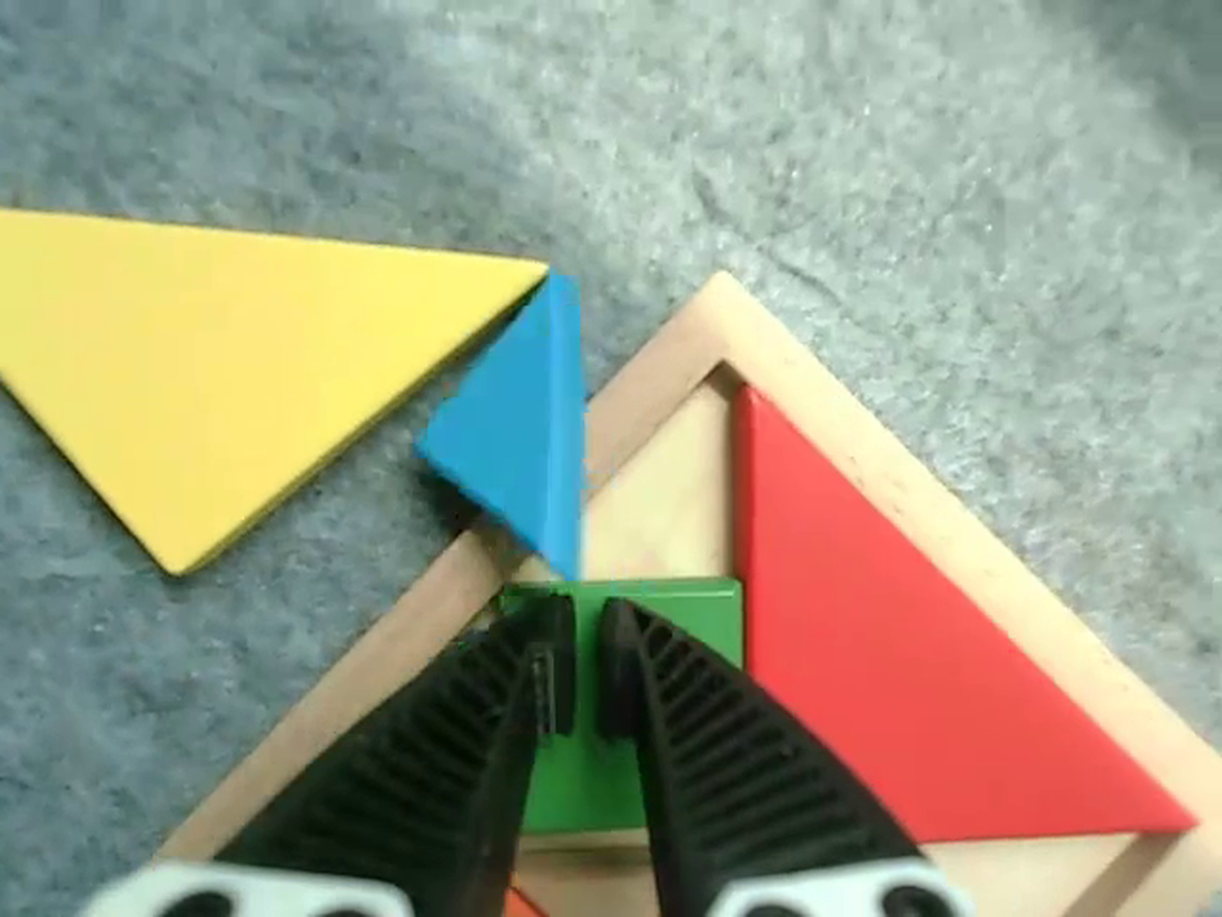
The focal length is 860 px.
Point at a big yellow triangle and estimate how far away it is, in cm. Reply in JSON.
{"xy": [231, 365], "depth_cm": 12.0}
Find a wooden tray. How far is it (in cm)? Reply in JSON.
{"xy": [860, 457], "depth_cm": 12.6}
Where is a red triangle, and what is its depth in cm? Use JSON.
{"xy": [898, 652], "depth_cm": 12.6}
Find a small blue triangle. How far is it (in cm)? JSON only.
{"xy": [512, 430], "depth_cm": 11.6}
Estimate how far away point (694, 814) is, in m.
0.083
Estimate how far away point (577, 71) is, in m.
0.132
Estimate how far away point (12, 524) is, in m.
0.127
